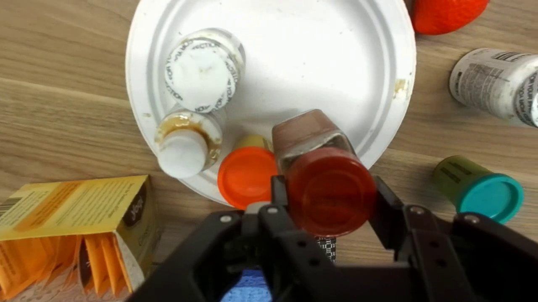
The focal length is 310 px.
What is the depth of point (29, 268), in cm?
25.4
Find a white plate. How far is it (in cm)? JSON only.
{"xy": [331, 50], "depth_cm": 24.4}
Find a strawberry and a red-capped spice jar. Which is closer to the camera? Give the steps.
Strawberry: pixel (441, 16), depth ≈ 20.6 cm
Red-capped spice jar: pixel (329, 180), depth ≈ 14.5 cm
Compare the depths: 14.5 < 20.6
Closer to the camera: red-capped spice jar
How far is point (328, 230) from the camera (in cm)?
15.2
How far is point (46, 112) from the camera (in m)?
0.255
